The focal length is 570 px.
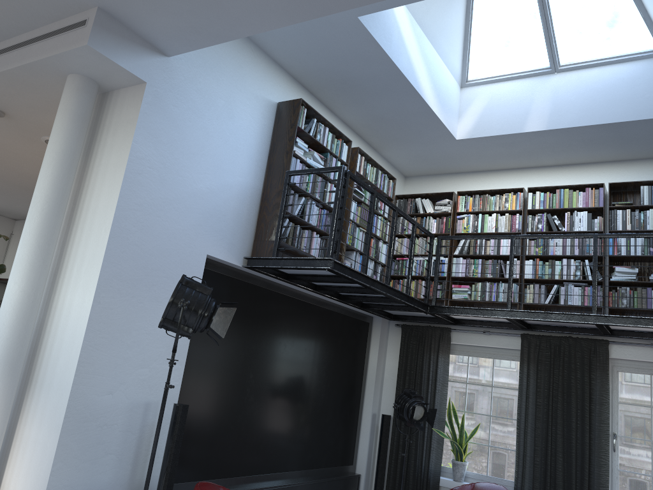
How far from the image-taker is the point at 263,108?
5.50 meters

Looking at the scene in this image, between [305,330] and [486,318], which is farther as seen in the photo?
[486,318]

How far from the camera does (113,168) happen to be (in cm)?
421

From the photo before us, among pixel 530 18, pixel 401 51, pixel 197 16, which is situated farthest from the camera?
pixel 530 18

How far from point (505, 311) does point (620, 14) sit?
3.26m

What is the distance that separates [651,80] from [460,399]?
4240 mm

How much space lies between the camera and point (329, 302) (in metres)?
6.64

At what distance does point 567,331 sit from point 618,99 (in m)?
2.62

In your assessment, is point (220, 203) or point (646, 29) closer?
point (220, 203)

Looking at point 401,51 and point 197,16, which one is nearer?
point 197,16

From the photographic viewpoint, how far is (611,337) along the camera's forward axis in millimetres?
6272

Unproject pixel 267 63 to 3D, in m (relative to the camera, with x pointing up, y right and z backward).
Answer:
(1.57, -0.58, -5.58)

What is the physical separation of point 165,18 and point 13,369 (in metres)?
2.62

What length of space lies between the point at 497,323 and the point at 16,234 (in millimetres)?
8345

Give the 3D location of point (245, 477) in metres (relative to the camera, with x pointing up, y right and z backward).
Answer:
(-2.40, -0.76, -5.31)

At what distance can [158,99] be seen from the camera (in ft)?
14.4

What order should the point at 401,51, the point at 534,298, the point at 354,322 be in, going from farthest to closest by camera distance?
the point at 354,322, the point at 534,298, the point at 401,51

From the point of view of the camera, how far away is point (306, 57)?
5.53 m

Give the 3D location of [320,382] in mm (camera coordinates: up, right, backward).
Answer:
(-1824, -69, -6437)

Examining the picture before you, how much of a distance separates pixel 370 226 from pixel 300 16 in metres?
2.20

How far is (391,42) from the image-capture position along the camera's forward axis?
5.35 metres

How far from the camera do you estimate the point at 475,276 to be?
7.01 meters

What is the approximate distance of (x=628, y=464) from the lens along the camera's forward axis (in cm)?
597
